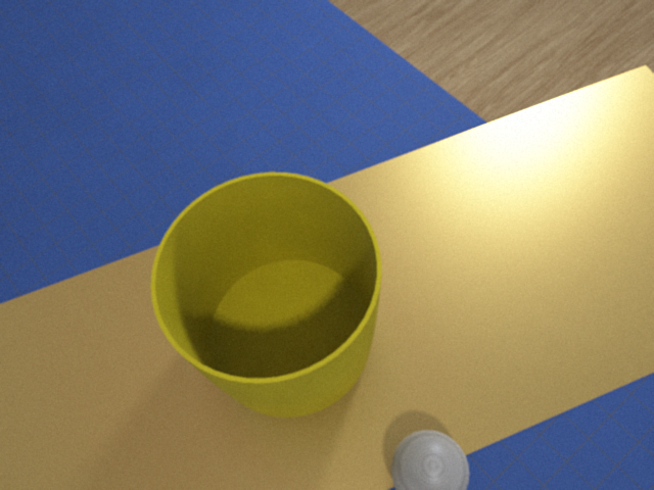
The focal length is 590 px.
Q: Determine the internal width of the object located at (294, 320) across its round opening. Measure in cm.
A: About 11.3 centimeters.
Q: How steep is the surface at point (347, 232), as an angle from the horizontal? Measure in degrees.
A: About 88°.
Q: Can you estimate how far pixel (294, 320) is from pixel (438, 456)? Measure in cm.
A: About 12.9 centimeters.
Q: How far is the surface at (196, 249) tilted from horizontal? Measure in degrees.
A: About 88°.
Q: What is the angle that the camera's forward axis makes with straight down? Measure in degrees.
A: About 28°.
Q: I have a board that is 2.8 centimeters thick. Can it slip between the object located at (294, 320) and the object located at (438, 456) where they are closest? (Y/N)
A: Y.
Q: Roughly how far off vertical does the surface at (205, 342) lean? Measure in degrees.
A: About 5°.
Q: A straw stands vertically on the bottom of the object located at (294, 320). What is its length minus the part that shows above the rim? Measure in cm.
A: About 9.7 centimeters.
